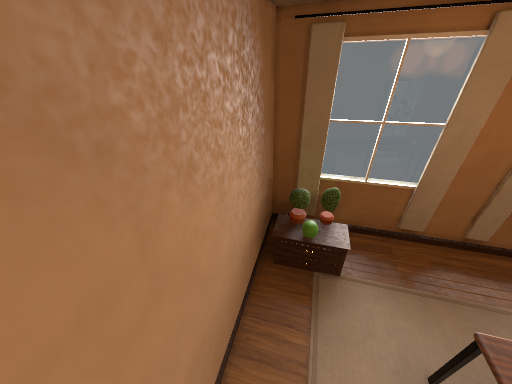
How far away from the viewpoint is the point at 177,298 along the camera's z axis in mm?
948

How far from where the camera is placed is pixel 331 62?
2029mm

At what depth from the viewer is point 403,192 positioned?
2.596 m

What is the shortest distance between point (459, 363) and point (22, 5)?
2502mm

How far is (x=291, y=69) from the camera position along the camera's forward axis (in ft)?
7.255

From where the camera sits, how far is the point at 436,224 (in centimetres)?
270.5

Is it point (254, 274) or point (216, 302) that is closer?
point (216, 302)

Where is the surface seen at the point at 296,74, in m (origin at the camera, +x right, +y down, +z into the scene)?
(0.433, -1.258, 2.224)

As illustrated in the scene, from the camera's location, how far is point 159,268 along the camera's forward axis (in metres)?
0.798

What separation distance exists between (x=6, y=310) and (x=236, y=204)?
1.246m

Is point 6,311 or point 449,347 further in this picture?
point 449,347

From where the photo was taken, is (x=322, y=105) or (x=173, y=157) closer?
(x=173, y=157)

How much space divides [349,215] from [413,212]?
74.5 cm

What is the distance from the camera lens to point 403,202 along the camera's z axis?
8.747 ft

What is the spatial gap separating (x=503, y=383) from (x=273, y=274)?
1.790 m

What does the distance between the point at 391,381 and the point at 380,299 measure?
27.67 inches

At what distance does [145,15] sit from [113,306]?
0.852 m

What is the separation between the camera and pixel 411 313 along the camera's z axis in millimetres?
2074

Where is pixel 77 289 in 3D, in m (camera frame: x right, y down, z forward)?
(-0.436, 0.238, 0.507)

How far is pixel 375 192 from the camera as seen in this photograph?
269.5cm

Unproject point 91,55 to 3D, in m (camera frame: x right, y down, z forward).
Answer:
(-0.373, -0.310, 0.471)

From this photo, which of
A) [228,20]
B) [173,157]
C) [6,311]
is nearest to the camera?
[6,311]

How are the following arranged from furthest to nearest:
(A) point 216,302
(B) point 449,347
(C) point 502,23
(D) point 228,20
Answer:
(B) point 449,347, (C) point 502,23, (A) point 216,302, (D) point 228,20
